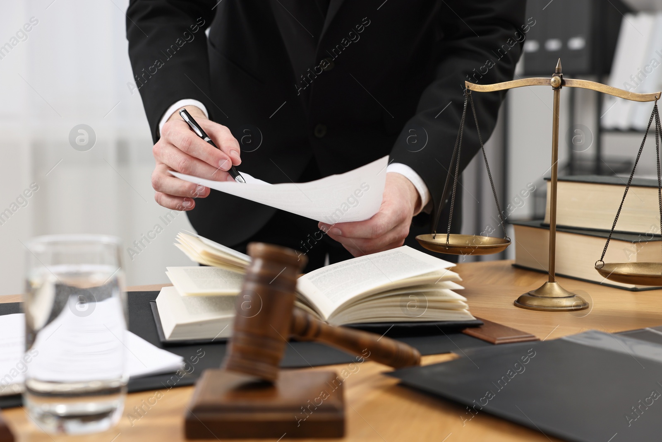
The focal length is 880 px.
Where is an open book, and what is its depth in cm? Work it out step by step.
Location: (315, 289)
Opposite edges: (159, 294), (461, 286)
Size in pixels = √((461 - 159)² + (294 - 286)²) = 302 px
Physical size ≈ 27.4 cm
Depth = focal length · physical size / size in pixels = 880 · 27.4 / 302 = 79.8 cm
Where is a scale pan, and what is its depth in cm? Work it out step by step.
Location: (463, 244)
Opposite edges: (416, 240), (509, 245)
Size in pixels = √((509 - 416)² + (245 - 240)²) = 93 px
Physical size ≈ 9.9 cm
Depth = focal length · physical size / size in pixels = 880 · 9.9 / 93 = 93.7 cm
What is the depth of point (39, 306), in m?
0.61
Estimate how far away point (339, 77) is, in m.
1.17
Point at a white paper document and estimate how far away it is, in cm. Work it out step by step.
Location: (315, 194)
Opposite edges: (170, 172), (380, 194)
Size in pixels = √((380 - 170)² + (194 - 172)²) = 211 px
Physical size ≈ 20.2 cm
Depth = focal length · physical size / size in pixels = 880 · 20.2 / 211 = 84.2 cm
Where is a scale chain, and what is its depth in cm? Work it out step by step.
Location: (632, 175)
Opposite edges: (603, 265), (656, 99)
Size in pixels = √((656 - 603)² + (265 - 99)²) = 174 px
Physical size ≈ 17.1 cm
Depth = focal length · physical size / size in pixels = 880 · 17.1 / 174 = 86.5 cm
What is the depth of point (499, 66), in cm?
113.5
